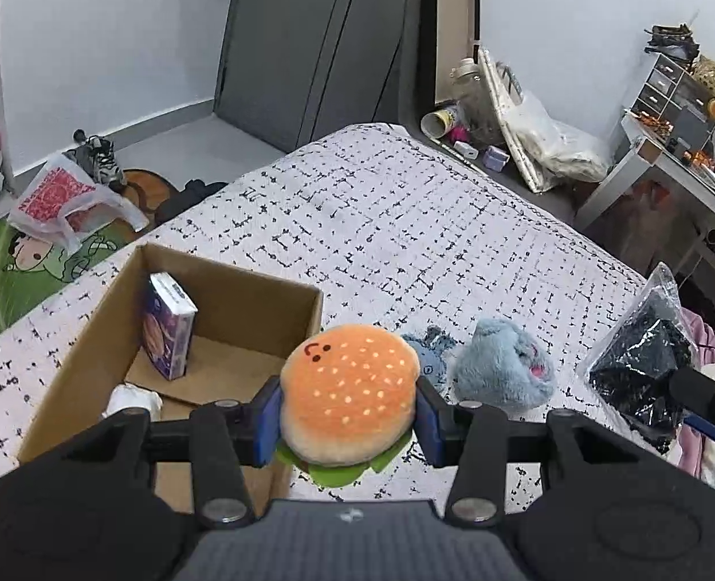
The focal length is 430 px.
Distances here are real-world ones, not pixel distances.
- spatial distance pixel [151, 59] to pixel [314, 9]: 0.57 m
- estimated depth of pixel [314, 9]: 1.18 m
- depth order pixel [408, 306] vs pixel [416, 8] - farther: pixel [416, 8]
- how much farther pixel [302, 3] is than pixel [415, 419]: 1.06 m
